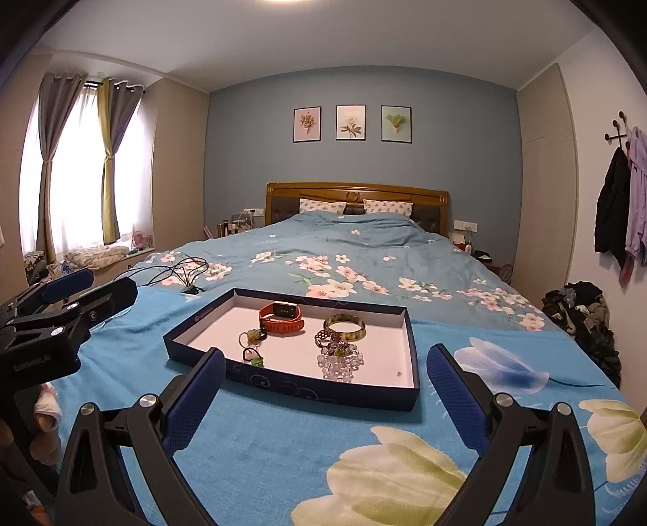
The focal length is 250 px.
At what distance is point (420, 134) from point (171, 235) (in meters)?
2.777

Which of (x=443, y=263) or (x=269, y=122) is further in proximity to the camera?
(x=269, y=122)

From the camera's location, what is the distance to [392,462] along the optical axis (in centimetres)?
15.5

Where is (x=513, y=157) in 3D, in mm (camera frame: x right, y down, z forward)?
(1920, -1250, 1751)

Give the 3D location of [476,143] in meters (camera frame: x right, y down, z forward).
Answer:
(1.491, -1.349, 1.831)

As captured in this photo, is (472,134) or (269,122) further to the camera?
(269,122)

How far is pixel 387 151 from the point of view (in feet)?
6.895

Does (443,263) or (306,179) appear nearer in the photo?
(443,263)

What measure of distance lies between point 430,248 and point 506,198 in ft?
4.586

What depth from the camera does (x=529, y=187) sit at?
1.682 m

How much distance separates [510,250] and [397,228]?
139.5 cm

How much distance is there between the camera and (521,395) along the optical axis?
0.201 meters

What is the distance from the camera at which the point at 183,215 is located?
8.010ft

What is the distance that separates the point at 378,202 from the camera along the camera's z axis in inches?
81.68

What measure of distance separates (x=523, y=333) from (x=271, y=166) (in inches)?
103.33

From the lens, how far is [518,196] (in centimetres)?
186.1

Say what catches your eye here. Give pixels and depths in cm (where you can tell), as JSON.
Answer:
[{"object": "dark blue tray", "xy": [324, 391], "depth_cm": 22.0}, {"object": "clear bead bracelet", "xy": [340, 364]}, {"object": "dark beaded bracelet", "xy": [326, 337]}, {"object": "orange watch", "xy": [281, 318]}, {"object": "greenish bangle", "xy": [345, 327]}]

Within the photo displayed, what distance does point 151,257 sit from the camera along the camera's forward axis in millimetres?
1027
